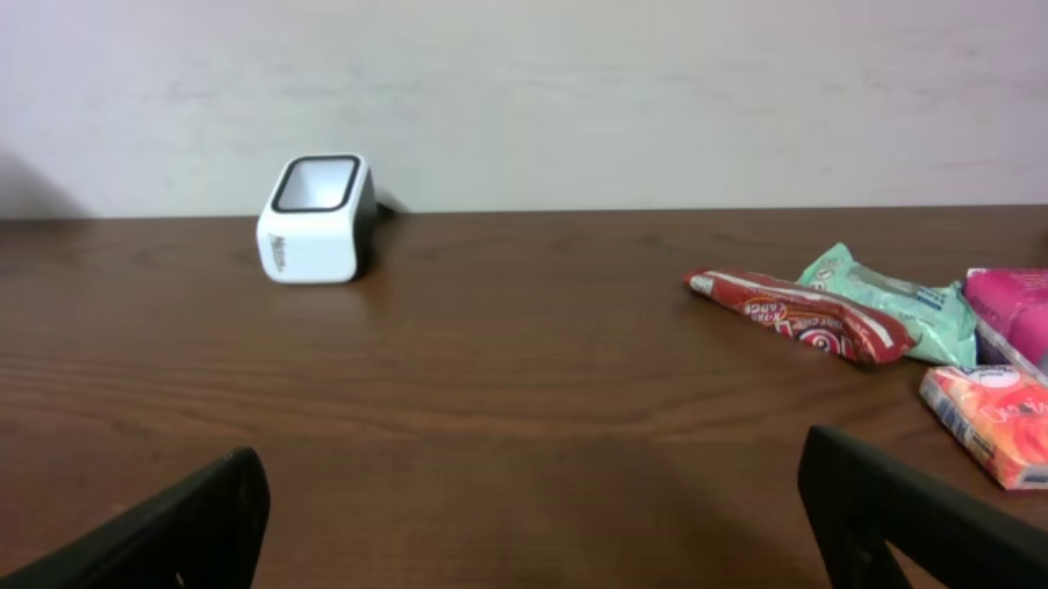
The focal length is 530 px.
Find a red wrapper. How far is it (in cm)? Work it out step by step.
Location: (813, 316)
Edges: (790, 336), (807, 288)
Apparent size = √((807 - 790)² + (336 - 288)²) = 51 px
Actual size ≈ 3.7 cm
Distance = focal length × actual size / apparent size = 530 × 3.7 / 51 = 38.5 cm
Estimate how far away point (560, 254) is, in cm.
52.0
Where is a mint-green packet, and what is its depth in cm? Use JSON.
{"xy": [934, 311], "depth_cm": 35.4}
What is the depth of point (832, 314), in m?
0.361
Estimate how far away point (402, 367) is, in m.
0.382
